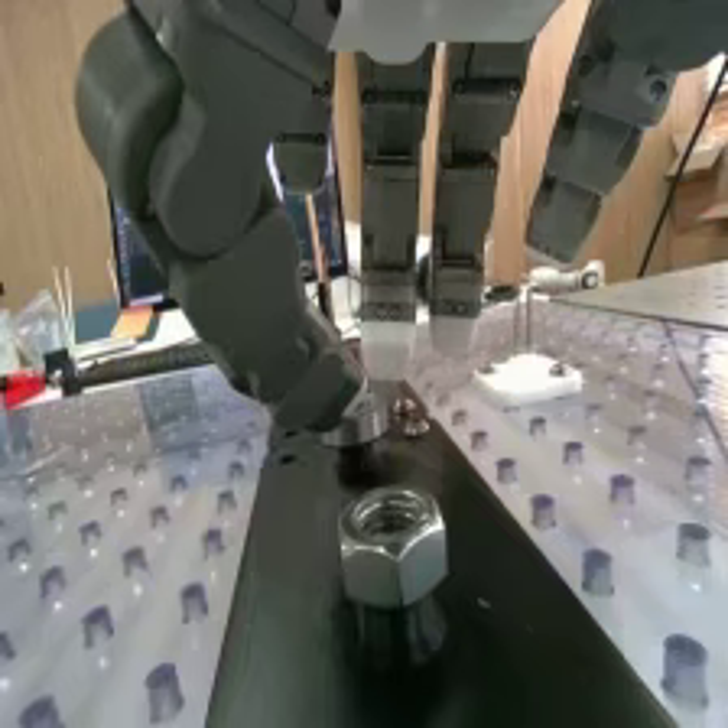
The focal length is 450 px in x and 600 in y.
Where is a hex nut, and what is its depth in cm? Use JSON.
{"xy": [391, 541], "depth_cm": 7.5}
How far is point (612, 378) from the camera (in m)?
0.21
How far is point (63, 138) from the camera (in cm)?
240.3
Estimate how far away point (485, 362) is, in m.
0.27
